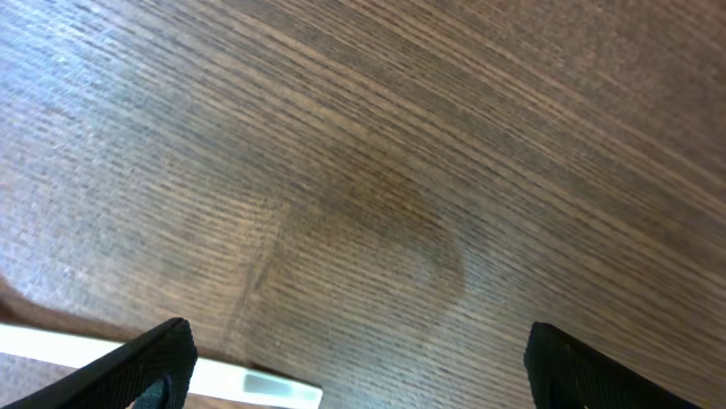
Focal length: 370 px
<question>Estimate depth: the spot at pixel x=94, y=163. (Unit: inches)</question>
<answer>It's roughly 4.2 inches from the lens.</answer>
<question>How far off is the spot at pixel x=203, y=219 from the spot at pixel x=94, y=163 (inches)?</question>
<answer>approx 1.4 inches</answer>
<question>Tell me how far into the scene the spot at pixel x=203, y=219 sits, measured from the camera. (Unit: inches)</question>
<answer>The camera is 4.5 inches from the spot at pixel x=203, y=219.</answer>
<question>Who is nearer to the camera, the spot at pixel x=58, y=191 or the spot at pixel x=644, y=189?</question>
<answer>The nearer one is the spot at pixel x=58, y=191.</answer>
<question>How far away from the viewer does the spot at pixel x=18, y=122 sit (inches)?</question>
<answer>The camera is 4.1 inches from the spot at pixel x=18, y=122.</answer>
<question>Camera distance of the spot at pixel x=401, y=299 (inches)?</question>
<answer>Approximately 4.9 inches.</answer>
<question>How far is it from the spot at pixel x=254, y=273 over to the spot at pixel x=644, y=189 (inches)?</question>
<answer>The distance is about 5.5 inches.</answer>
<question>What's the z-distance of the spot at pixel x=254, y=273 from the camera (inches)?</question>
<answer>Its depth is about 4.6 inches.</answer>
